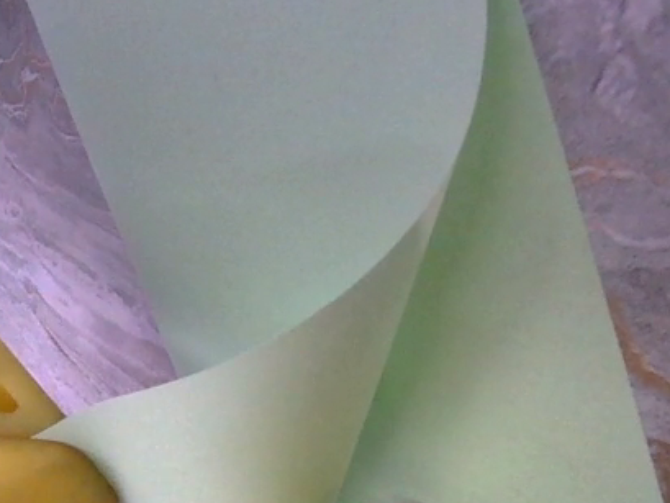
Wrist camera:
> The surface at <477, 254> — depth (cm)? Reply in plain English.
Relative to the camera, the surface at <477, 254> sits at a depth of 7.5 centimeters.
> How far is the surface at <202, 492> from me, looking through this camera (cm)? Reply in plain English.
The depth of the surface at <202, 492> is 8.1 centimeters.
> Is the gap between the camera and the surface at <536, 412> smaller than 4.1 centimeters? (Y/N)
N
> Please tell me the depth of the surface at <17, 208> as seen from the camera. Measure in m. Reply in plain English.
Seen from the camera, the surface at <17, 208> lies at a depth of 0.197 meters.
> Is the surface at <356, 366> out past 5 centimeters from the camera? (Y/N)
Y
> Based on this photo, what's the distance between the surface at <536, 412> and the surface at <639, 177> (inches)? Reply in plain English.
The vector from the surface at <536, 412> to the surface at <639, 177> has a length of 1.2 inches.
